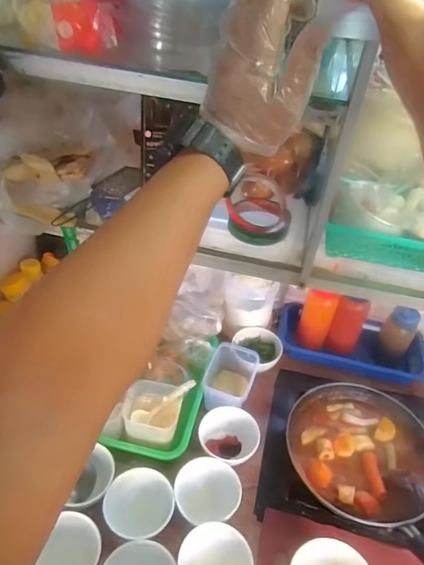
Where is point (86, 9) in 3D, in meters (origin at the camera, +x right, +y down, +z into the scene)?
(-0.119, -0.259, 0.431)

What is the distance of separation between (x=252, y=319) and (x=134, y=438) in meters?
0.32

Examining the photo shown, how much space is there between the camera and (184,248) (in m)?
0.34

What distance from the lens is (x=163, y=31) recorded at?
0.48 meters

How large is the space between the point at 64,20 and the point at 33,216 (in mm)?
234

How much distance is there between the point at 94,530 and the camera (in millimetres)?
578

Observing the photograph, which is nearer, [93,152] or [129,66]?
[129,66]

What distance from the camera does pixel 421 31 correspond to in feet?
0.98

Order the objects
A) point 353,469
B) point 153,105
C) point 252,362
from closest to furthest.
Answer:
point 153,105
point 353,469
point 252,362

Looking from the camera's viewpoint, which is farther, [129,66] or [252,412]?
[252,412]

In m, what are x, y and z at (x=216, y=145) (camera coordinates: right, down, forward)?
(0.004, -0.111, 0.370)

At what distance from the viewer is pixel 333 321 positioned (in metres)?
0.88

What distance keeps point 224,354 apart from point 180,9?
1.734 ft

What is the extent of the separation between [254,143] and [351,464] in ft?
1.85

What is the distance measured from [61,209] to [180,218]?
304 millimetres

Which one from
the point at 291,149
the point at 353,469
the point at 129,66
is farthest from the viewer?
the point at 353,469

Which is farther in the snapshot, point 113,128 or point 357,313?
point 357,313

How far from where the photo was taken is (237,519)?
0.66 metres

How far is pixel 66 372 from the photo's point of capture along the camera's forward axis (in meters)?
0.26

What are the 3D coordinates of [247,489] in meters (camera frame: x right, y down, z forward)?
(0.053, 0.313, 0.686)

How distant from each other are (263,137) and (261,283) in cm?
56.4

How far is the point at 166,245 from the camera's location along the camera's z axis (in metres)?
0.32

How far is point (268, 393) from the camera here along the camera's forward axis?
0.84 metres
